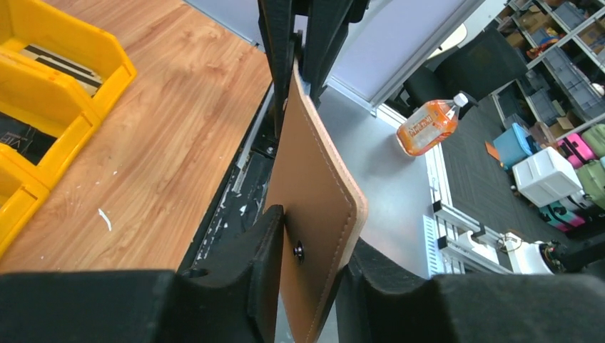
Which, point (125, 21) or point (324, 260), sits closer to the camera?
point (324, 260)

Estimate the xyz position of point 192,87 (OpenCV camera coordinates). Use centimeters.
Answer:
(-22.2, -16.8, 59.1)

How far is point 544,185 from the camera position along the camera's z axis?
297.8 centimetres

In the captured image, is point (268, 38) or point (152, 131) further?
point (152, 131)

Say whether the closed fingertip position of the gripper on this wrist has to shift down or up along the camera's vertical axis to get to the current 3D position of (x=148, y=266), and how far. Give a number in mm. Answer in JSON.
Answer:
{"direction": "down", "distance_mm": 99}

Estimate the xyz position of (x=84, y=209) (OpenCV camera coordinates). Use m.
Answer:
(-0.284, 0.045, 0.388)

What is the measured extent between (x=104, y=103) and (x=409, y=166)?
71.6cm

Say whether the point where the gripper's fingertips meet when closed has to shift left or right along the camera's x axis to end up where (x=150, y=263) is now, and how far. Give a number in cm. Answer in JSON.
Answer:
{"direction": "left", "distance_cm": 20.3}

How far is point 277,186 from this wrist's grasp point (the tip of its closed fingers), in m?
0.02

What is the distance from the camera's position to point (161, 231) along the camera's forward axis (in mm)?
423

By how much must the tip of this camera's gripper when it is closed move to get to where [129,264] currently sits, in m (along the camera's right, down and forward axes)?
(-0.223, 0.093, 0.233)

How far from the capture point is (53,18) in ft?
1.42

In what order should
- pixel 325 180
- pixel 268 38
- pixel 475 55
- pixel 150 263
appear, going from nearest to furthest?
1. pixel 325 180
2. pixel 268 38
3. pixel 150 263
4. pixel 475 55

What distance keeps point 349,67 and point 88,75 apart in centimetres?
61.8

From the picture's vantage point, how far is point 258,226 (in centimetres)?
11.4

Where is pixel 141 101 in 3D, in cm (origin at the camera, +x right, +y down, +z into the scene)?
(-28.0, -12.2, 51.4)

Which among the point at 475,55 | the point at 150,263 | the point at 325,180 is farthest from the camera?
the point at 475,55

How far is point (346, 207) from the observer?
0.273 feet

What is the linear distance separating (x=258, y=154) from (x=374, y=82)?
466 millimetres

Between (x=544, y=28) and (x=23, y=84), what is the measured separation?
580.9 cm

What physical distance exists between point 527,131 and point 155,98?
4.24 m

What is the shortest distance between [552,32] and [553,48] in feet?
1.27

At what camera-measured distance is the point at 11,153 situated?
314mm

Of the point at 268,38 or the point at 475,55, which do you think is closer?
the point at 268,38

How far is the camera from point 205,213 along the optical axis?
0.47 metres

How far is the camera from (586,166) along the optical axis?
3.08 meters

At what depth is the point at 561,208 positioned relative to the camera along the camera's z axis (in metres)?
3.15
